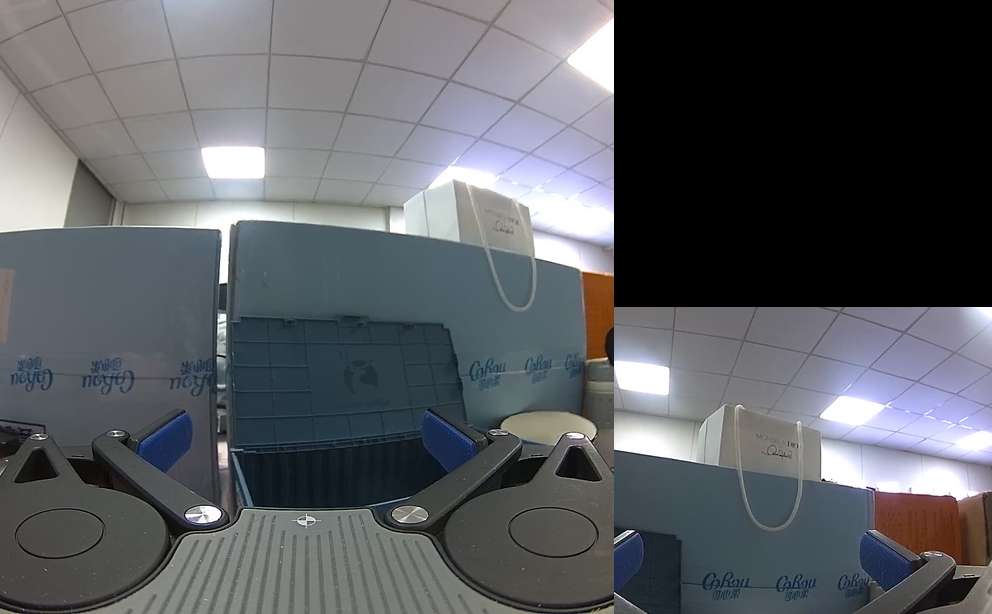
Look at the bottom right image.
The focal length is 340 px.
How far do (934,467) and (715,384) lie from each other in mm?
3621

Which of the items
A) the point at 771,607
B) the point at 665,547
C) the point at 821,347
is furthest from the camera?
the point at 821,347

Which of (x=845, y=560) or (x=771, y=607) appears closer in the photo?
(x=771, y=607)

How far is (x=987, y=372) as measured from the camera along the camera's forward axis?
2.970m

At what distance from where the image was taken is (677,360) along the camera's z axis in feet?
9.361

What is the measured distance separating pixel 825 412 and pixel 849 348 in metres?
1.248

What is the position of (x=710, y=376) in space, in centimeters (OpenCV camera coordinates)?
(-88.9, -82.5, 313.2)

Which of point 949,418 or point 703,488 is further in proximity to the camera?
point 949,418

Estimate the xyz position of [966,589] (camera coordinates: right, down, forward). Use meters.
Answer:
(0.047, 0.035, 0.082)

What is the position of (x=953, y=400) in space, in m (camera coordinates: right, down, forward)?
(1.757, -0.664, 3.563)

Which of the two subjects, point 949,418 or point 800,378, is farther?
point 949,418

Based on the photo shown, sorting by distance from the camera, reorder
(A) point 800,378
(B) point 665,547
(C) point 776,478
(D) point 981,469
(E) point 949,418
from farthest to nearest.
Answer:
(D) point 981,469 > (E) point 949,418 > (A) point 800,378 > (C) point 776,478 > (B) point 665,547

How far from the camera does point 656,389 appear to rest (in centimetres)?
328.4

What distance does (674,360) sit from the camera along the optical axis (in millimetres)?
2830

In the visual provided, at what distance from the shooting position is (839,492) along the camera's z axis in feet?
1.489

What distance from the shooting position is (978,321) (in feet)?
7.491

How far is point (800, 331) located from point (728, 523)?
2.426 m

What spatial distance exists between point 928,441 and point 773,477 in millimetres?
4633

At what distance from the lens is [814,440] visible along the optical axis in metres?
0.494

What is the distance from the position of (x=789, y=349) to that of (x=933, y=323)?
4.051 ft

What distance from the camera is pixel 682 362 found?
9.435 ft

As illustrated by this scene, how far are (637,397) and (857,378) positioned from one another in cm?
242.2

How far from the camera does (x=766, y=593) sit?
1.200 feet
